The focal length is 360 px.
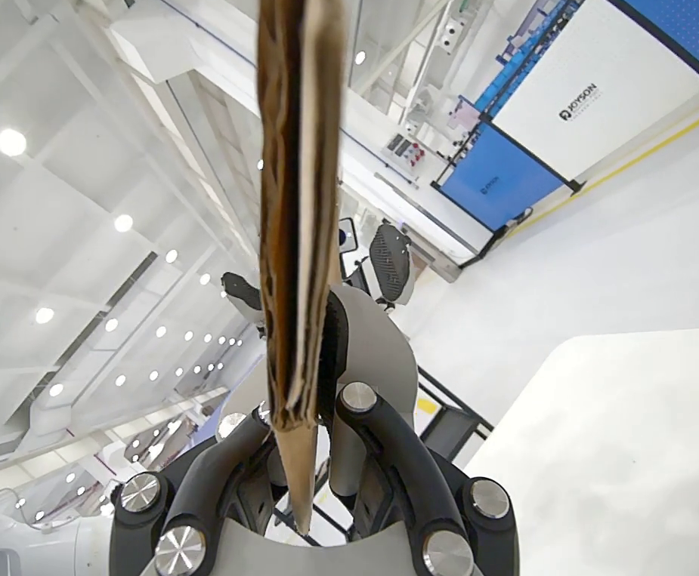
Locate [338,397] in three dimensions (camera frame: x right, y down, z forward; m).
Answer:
(-0.005, 0.028, 0.090)

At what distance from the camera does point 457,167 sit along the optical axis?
4.340 metres

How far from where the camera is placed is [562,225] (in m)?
3.066

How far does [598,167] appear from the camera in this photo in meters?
3.160

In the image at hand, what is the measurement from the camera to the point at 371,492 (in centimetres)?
8.4

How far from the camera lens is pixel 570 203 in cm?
321.2

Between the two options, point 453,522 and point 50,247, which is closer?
point 453,522

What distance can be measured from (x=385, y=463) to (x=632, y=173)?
3229 millimetres

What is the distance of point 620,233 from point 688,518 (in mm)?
2338

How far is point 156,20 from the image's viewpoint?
2.734 meters

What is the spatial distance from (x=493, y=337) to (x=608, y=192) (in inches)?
52.83

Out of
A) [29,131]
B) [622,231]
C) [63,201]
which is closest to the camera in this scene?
[622,231]

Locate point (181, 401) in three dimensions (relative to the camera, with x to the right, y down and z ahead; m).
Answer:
(-2.814, 1.862, 5.661)

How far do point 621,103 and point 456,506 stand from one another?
3.433m

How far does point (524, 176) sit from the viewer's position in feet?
12.449

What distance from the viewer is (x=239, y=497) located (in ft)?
0.239

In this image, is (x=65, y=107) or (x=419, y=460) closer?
(x=419, y=460)
